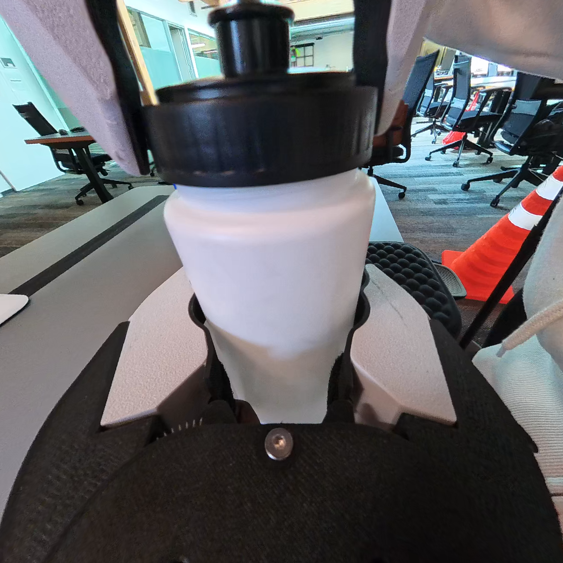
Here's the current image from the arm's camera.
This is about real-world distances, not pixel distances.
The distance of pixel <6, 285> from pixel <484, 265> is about 1556mm.
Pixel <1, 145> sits 3468mm from the camera.
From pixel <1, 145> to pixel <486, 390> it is 5748mm.
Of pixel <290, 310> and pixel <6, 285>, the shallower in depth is pixel <290, 310>.
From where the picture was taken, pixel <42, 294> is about 359mm away.
